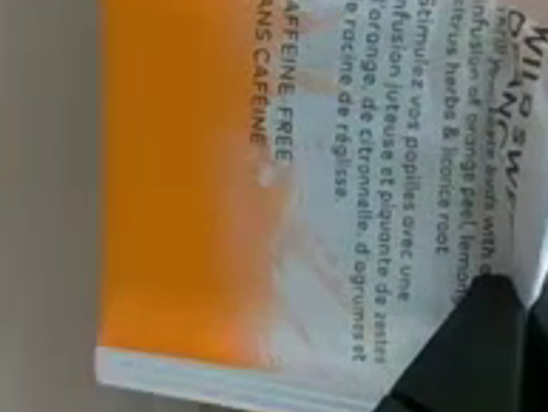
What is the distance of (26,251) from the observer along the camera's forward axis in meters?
0.201

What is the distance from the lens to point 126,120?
11.9cm

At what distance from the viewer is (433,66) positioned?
103mm

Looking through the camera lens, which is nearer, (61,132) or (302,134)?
(302,134)

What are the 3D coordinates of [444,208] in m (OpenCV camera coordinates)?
(0.020, 0.000, 0.107)

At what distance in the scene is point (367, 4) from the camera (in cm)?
10.3

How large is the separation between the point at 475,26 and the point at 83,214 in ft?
0.410

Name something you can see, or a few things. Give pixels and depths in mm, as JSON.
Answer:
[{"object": "orange-and-white tea sachet", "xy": [367, 154], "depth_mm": 109}]

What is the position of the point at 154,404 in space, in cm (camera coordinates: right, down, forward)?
(-2.5, 4.4, 21.7)

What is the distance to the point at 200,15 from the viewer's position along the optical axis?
0.111 meters

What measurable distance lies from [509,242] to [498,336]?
21mm

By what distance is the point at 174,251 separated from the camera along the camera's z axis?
121 millimetres

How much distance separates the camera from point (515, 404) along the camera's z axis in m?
0.072

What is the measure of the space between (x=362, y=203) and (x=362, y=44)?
0.019 meters

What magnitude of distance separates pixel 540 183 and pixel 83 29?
0.129 meters

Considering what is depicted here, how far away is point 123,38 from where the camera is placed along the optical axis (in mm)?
115
